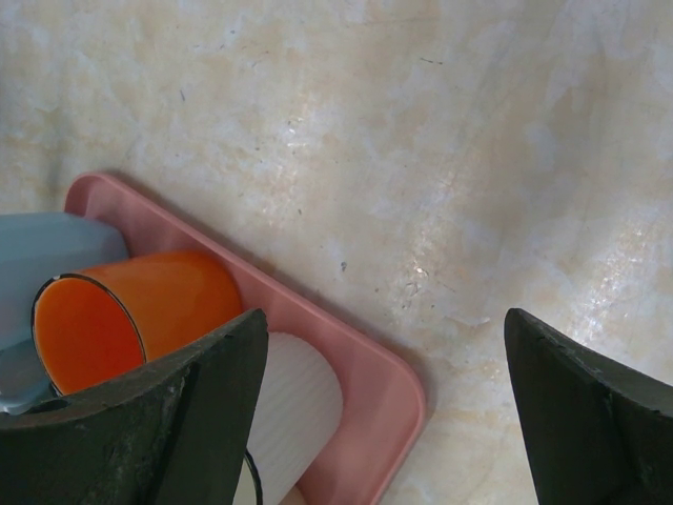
The orange cup seen at (133, 321) vs. the pink rectangular tray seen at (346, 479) — which is nearer the gripper? -> The orange cup.
How far forward of the tool tip is the ribbed white cup seen at (297, 420), along the tool axis, in m? -> 0.012 meters.
Looking down from my wrist, is the ribbed white cup seen at (297, 420) off to my left? -> Yes.
